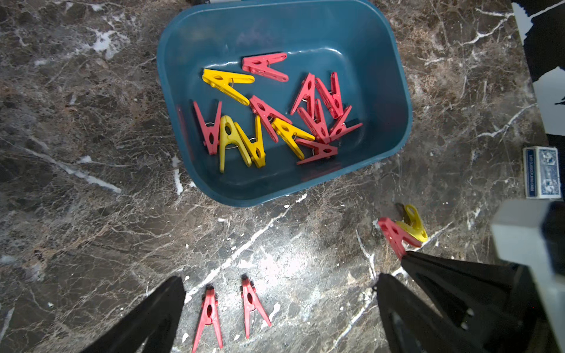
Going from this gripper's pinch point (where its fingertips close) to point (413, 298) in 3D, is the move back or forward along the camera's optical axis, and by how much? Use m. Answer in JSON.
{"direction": "back", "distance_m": 0.021}

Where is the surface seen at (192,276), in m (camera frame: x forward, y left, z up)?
(0.213, 0.091, -0.106)

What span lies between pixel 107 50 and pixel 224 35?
122 mm

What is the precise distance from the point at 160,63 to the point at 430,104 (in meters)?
0.38

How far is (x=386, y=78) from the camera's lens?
233mm

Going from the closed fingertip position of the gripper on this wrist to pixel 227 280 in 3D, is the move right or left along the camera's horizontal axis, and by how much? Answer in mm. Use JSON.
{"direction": "left", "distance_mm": 57}

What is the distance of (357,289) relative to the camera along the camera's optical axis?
0.27 meters

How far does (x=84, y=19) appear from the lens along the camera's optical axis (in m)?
0.20

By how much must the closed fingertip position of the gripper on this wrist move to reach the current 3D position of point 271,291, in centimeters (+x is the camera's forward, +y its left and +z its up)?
(14.0, 0.8, -8.3)

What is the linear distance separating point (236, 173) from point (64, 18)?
0.22 meters

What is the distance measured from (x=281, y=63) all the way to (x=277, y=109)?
0.187ft

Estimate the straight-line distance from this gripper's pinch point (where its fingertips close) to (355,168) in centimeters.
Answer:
13.8

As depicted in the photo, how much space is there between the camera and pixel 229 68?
0.760ft

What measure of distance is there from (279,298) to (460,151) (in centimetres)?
36.9

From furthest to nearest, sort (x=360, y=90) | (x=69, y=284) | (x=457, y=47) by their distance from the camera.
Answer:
1. (x=457, y=47)
2. (x=360, y=90)
3. (x=69, y=284)

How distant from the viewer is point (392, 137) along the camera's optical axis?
0.744ft

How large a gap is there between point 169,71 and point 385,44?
0.23 m

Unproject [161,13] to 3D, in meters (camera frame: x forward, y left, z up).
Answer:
(0.218, 0.128, 0.163)

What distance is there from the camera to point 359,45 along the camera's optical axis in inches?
9.73

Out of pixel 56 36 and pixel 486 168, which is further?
pixel 486 168

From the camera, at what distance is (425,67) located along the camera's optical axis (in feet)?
1.07

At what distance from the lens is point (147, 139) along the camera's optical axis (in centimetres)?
20.8

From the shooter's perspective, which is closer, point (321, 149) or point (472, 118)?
point (321, 149)

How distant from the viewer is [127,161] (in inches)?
7.95

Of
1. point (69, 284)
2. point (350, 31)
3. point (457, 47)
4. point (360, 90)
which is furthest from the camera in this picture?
point (457, 47)

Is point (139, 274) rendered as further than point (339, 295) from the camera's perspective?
No

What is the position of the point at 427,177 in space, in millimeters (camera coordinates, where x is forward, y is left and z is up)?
(313, -237, -9)
